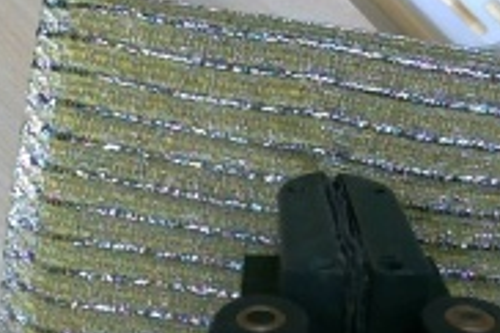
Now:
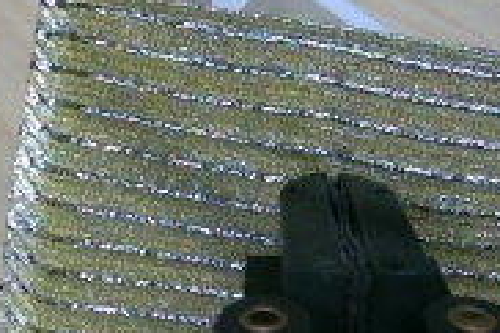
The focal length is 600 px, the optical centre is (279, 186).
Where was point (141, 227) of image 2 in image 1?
moved
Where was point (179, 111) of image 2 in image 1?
moved
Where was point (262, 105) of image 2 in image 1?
moved
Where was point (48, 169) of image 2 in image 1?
moved
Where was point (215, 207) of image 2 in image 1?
moved
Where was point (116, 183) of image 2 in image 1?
moved
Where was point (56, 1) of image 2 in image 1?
moved
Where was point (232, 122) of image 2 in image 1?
moved
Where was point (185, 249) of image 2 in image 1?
moved
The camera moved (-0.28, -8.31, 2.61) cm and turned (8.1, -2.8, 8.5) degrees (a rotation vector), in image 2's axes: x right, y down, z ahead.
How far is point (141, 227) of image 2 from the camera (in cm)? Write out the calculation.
In image 1: it moved, so can't triangulate
Depth by eye: about 11.9 cm
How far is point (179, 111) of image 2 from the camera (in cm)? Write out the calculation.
In image 1: it moved, so can't triangulate
Depth by eye: about 11.9 cm
